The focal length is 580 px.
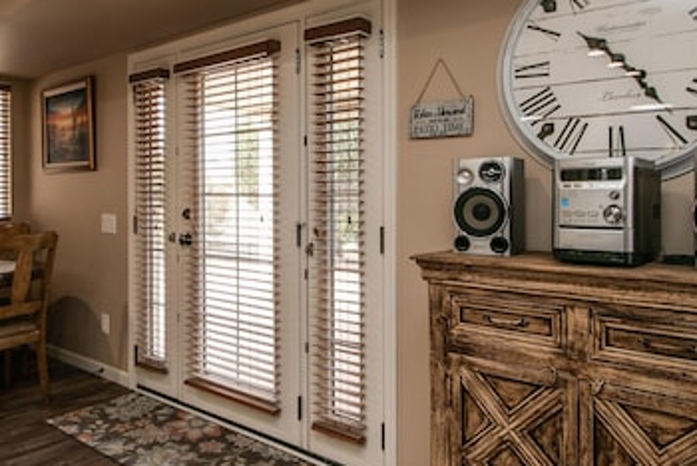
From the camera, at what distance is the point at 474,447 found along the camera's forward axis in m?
1.94

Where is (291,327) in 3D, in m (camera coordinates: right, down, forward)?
(-0.30, 0.47, 2.92)

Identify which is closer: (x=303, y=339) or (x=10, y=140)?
(x=303, y=339)

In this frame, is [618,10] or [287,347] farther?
[287,347]

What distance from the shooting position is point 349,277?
270cm

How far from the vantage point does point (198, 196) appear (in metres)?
3.32

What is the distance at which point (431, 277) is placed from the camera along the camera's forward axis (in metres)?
1.97

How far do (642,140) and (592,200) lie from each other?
1.30 ft

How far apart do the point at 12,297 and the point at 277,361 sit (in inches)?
65.4

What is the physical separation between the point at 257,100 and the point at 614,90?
5.51 ft

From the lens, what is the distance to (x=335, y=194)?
273 cm

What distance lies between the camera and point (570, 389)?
1760 millimetres

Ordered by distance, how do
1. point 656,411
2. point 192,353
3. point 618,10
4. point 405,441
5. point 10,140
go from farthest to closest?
point 10,140
point 192,353
point 405,441
point 618,10
point 656,411

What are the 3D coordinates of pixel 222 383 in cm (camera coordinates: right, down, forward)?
(-73, 85, 327)

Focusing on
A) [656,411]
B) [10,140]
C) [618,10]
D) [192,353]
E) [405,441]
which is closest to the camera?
[656,411]

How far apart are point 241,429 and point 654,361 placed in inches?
86.1

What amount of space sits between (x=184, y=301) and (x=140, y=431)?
2.47 ft

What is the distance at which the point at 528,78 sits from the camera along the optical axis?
2.15 metres

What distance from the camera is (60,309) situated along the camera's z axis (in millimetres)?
4379

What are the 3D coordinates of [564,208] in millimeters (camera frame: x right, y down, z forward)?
(623, -78, 1779)

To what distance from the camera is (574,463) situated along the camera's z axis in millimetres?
1762

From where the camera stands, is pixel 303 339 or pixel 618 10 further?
pixel 303 339

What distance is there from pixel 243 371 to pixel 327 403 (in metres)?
0.57
